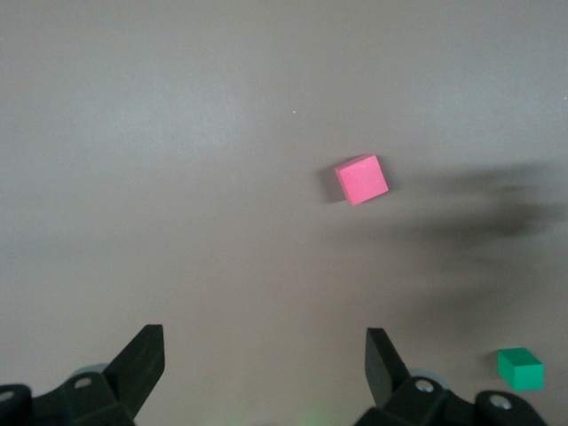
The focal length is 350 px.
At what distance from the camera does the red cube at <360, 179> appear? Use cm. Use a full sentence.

From the lens, the red cube at <360, 179> is about 52.5 cm away.

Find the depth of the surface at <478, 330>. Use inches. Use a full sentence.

The surface at <478, 330> appears at a camera distance of 24.9 in.

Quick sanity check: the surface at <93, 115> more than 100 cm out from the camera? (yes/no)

No.

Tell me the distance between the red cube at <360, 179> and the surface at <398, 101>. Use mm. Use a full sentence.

Measured in 3D, the distance from the red cube at <360, 179> to the surface at <398, 101> is 148 mm.

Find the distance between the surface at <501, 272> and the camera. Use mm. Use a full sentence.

In this image, the depth of the surface at <501, 272> is roughly 607 mm.

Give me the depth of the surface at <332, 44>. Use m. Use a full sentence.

Seen from the camera, the surface at <332, 44> lies at a depth of 0.539 m.

